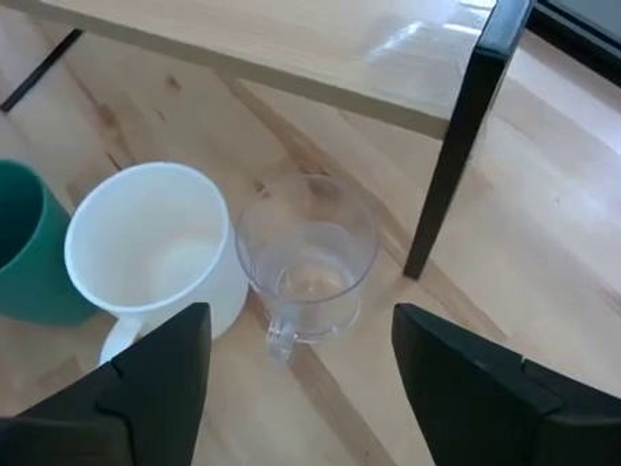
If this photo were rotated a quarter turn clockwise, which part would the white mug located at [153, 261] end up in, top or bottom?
top

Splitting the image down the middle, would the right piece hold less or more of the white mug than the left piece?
less

